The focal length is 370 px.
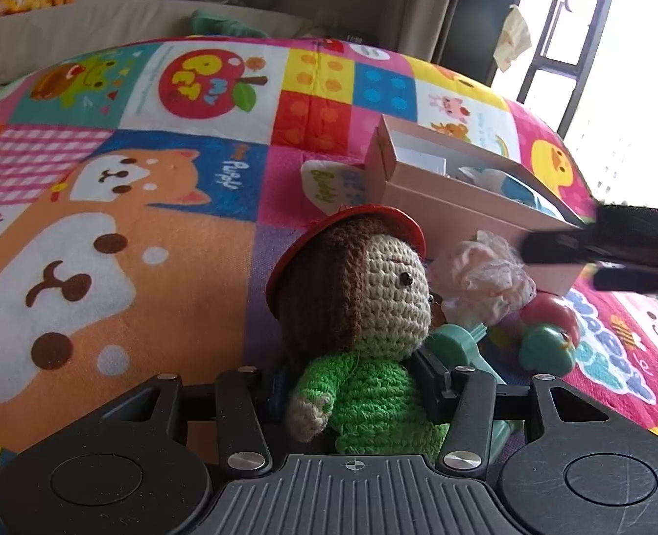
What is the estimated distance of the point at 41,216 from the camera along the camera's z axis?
8.32 inches

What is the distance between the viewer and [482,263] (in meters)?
0.226

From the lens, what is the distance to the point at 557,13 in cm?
211.4

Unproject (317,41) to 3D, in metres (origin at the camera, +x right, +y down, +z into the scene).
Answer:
(-0.026, -0.371, 0.522)

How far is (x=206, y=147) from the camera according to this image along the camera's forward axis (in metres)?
0.368

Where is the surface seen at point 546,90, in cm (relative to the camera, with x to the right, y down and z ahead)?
(181.9, -151.6, 244.2)

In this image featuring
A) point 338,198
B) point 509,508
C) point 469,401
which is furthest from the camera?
point 338,198

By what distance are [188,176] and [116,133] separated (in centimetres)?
17.1

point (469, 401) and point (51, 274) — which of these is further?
point (51, 274)

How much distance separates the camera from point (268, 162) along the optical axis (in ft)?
1.221

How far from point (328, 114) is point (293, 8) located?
3.140 feet

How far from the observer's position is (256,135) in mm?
426

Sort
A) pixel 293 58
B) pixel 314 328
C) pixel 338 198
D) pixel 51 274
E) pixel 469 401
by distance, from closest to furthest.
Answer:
pixel 469 401 → pixel 314 328 → pixel 51 274 → pixel 338 198 → pixel 293 58

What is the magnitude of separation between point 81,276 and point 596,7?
3.254 metres

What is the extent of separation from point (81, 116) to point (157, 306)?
371 millimetres

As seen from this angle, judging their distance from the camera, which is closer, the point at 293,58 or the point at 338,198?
the point at 338,198

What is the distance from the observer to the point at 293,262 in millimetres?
131

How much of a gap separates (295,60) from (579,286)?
1.542 ft

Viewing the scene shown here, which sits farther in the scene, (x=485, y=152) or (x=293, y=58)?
(x=293, y=58)

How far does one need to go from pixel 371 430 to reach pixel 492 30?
1268 mm

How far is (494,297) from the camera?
21.2 cm

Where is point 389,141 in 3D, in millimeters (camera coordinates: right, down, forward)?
(50, -106, 292)

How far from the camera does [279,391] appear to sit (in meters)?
0.100
